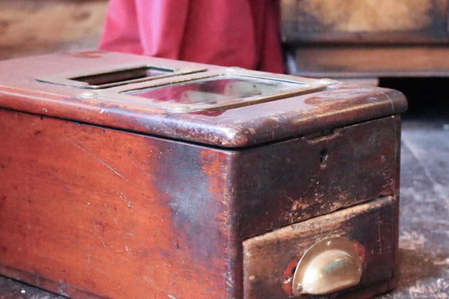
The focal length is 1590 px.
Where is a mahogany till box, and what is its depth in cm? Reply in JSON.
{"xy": [165, 186], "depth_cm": 146.4}
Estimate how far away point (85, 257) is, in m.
1.552
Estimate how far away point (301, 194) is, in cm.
148.2
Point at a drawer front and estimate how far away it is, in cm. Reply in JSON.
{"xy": [311, 235], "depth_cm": 149.5}
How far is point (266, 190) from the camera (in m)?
1.448
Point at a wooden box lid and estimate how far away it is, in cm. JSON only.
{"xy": [164, 95], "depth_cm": 155.7}
